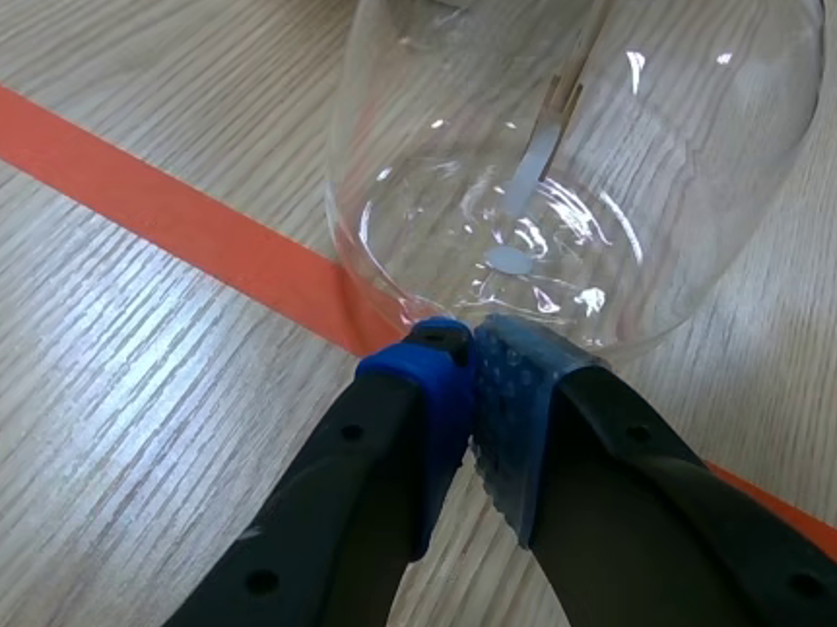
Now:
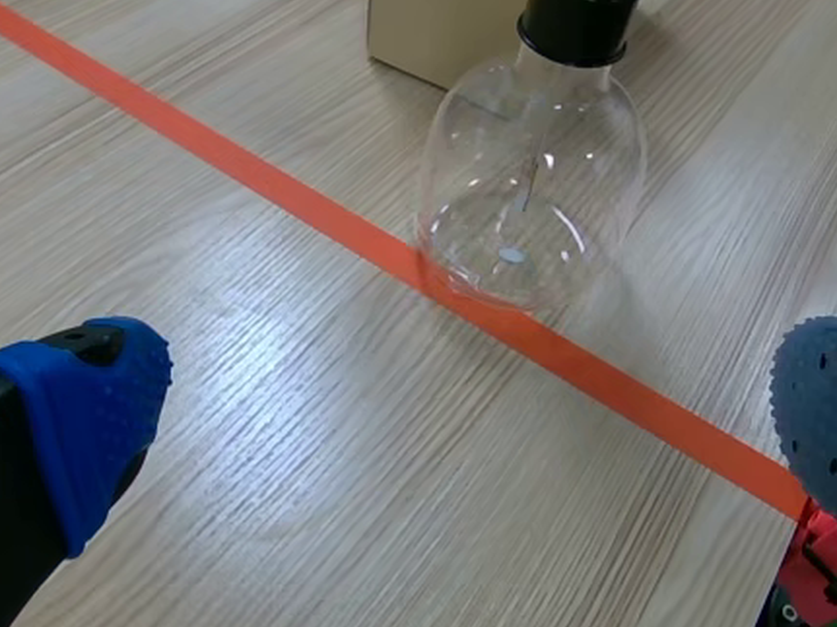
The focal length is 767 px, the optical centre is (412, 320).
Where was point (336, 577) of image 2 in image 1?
out of view
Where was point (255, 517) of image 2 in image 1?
out of view
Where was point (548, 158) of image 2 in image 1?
[634, 59]
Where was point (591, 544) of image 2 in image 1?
out of view
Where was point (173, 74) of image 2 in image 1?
out of view
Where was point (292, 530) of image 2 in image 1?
out of view
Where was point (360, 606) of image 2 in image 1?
out of view
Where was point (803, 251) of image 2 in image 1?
out of view
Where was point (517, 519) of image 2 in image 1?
out of view
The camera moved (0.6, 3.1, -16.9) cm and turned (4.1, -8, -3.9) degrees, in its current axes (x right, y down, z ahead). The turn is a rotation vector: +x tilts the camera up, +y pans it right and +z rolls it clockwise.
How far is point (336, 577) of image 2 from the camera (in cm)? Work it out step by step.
Match in image 1: out of view, so can't triangulate
Estimated depth ≈ 26.3 cm
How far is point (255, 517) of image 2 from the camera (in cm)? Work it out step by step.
Match in image 1: out of view, so can't triangulate
Estimated depth ≈ 27.3 cm
